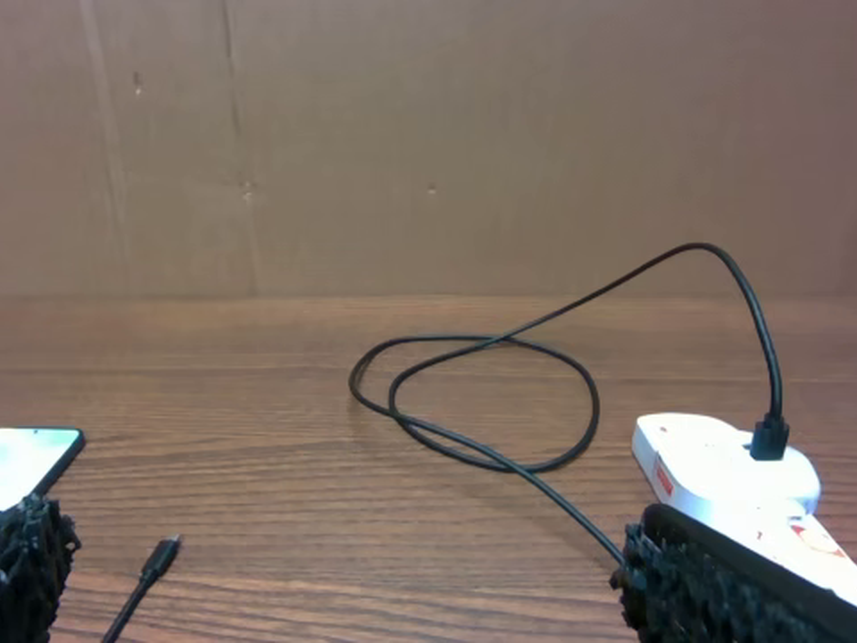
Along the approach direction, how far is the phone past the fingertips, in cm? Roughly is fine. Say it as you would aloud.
Twenty-four centimetres.
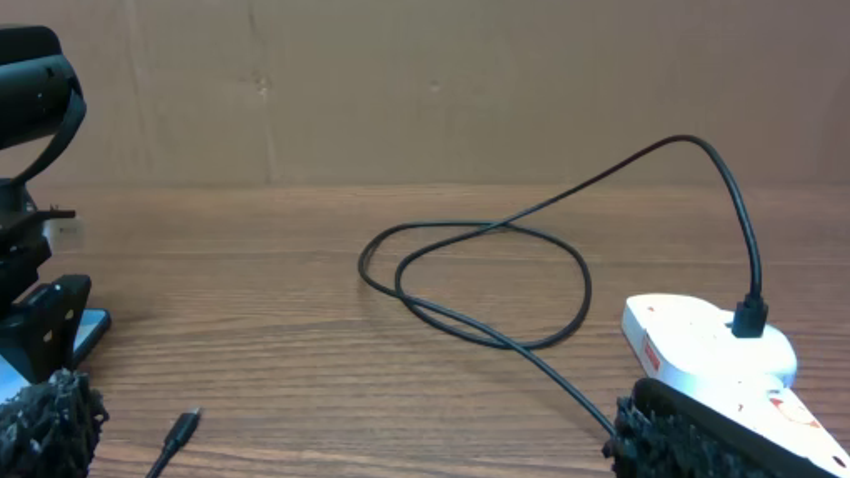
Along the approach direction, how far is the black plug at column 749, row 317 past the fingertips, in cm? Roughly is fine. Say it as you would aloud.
Seventeen centimetres.
